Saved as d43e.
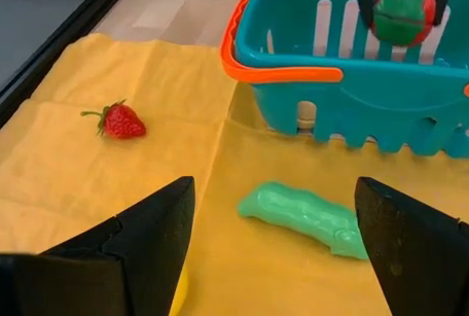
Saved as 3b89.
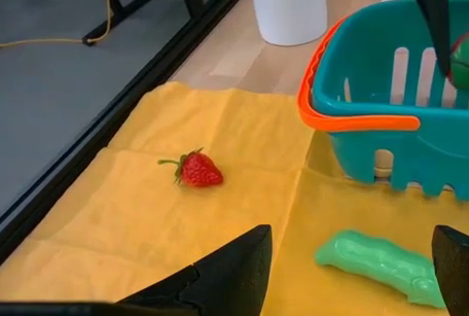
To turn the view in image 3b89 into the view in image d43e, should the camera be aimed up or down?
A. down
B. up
A
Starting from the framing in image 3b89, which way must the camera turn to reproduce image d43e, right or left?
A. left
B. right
B
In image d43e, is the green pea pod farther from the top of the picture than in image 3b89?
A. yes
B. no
B
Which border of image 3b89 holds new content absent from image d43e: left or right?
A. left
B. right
A
